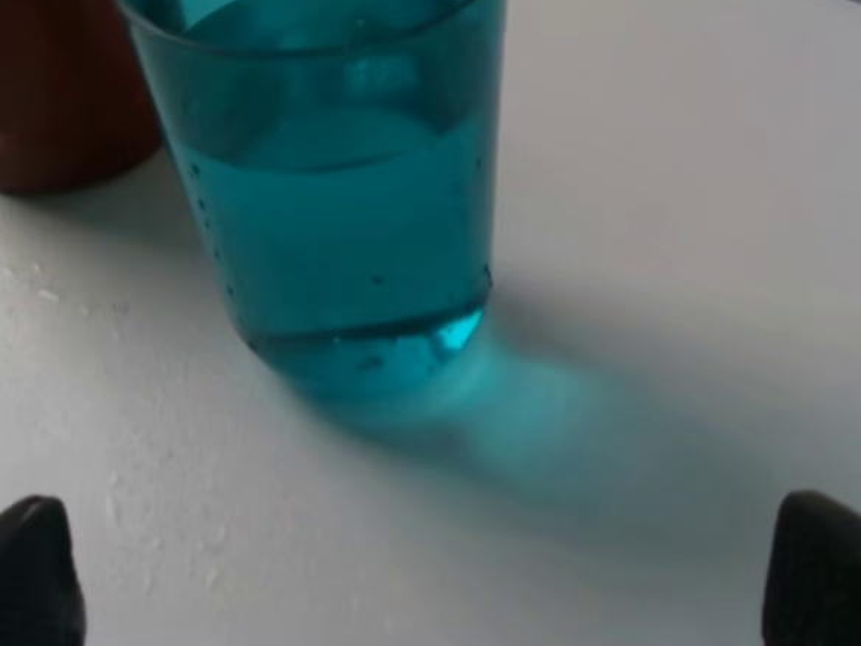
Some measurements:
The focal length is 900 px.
Q1. What's the planar correction from the current tool axis to the red cup located at 21,70? Use meters. Leave out the unit. Use signs: + is right and up.
A1. [-0.096, +0.036]

Q2. I want to know how far the red cup located at 21,70 is from the camera. Use meters. Leave out the unit.
A2. 0.239

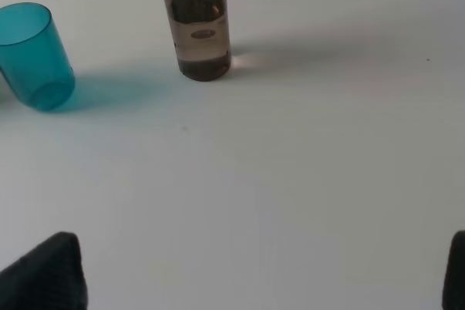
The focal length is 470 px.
Q3. I want to know how far the bottle is from the camera. Use meters. Leave out the unit.
A3. 0.465

